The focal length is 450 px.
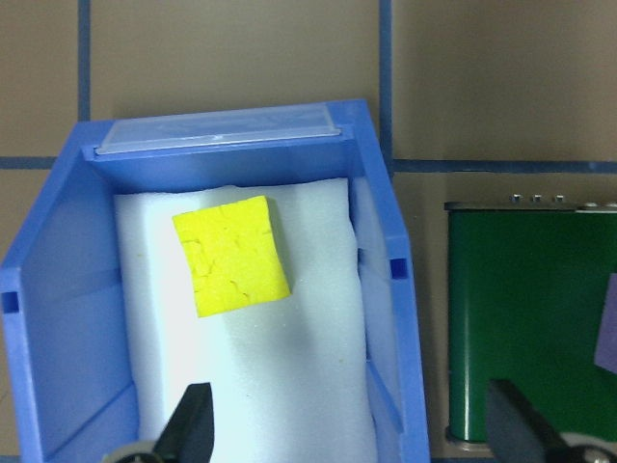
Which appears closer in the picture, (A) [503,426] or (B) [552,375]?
(A) [503,426]

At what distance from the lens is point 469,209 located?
0.937 feet

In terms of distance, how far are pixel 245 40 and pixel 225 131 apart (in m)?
0.11

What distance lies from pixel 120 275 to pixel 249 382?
0.394ft

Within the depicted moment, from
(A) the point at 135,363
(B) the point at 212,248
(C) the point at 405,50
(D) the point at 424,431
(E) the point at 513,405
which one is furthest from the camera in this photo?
(C) the point at 405,50

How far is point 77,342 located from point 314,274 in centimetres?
15.5

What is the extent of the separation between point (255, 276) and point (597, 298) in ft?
0.72

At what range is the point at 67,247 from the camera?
261mm

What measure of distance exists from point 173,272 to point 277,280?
99mm

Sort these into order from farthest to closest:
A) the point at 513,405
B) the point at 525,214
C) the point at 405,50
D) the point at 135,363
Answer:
1. the point at 405,50
2. the point at 135,363
3. the point at 525,214
4. the point at 513,405

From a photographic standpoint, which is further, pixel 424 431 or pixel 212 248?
pixel 212 248

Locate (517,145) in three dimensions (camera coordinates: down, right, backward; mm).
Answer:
(-69, 163, -354)

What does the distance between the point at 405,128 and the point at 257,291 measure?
183mm

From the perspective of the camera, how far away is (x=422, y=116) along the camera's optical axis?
0.35 metres

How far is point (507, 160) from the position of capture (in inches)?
13.97

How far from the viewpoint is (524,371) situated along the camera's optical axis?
28.9 cm

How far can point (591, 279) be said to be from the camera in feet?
0.95

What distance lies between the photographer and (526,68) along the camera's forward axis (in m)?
0.35

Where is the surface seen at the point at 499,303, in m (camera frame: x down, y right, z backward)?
(0.046, 0.121, -0.288)

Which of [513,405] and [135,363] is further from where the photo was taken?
[135,363]

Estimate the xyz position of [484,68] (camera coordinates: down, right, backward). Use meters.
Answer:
(-0.129, 0.136, -0.352)

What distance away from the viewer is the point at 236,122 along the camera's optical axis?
29.6 cm

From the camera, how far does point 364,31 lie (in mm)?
351
